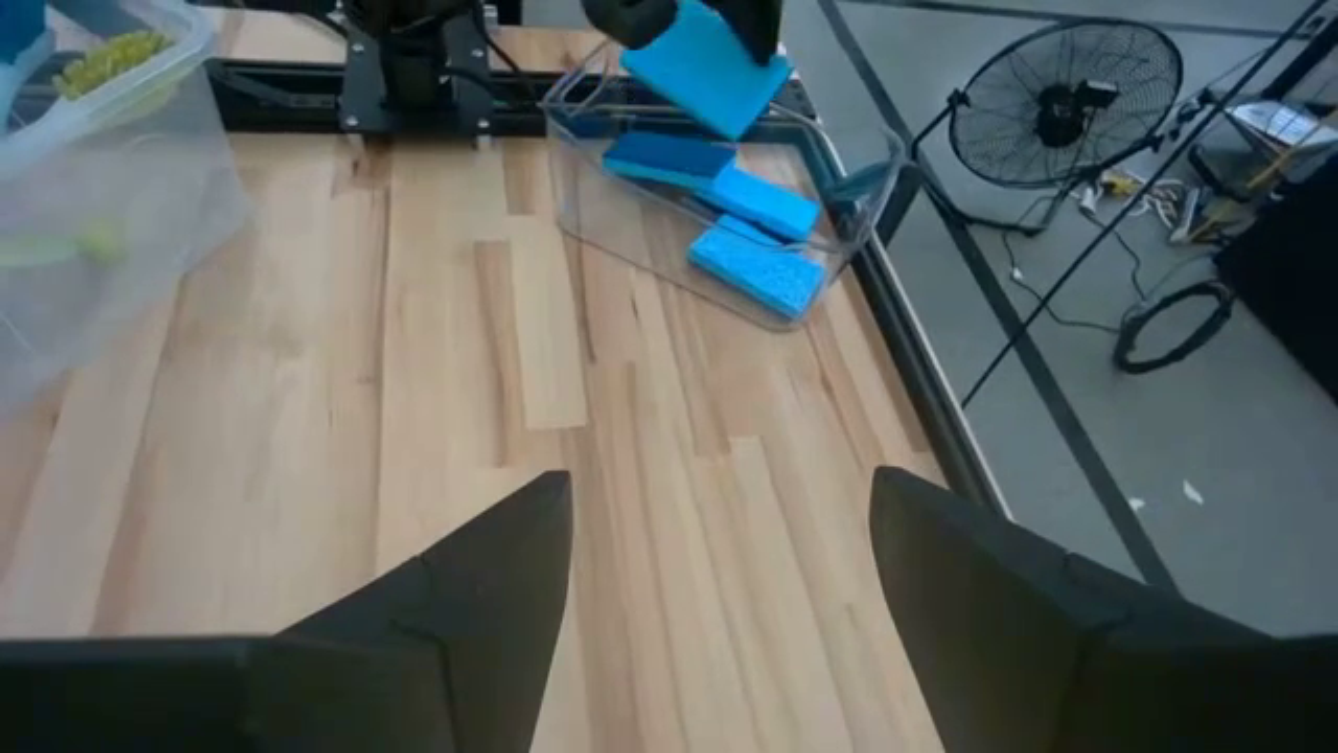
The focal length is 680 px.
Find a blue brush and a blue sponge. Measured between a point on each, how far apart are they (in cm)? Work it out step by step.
Blue brush: at (649, 155), depth ≈ 59.1 cm
Blue sponge: at (745, 260), depth ≈ 55.4 cm
Gap in the image plane ≈ 12.6 cm
Depth gap = 59.1 − 55.4 = 3.7 cm
Distance = √(gap in the image plane² + depth gap²) = √(12.6² + 3.7²) = 13.1 cm
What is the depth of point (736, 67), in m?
0.44
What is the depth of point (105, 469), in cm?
39.4
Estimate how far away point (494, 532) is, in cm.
8.0
